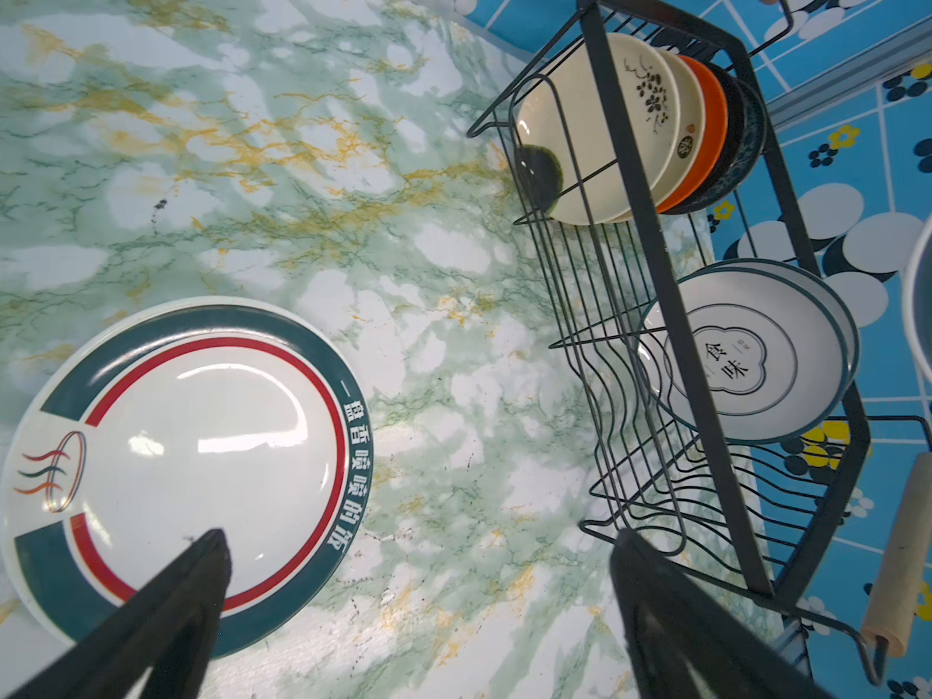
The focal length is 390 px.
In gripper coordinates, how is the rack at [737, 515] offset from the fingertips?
Right: 21.3 centimeters, down: 13.0 centimeters and forward: 11.4 centimeters.
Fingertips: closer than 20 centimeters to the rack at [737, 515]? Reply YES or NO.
NO.
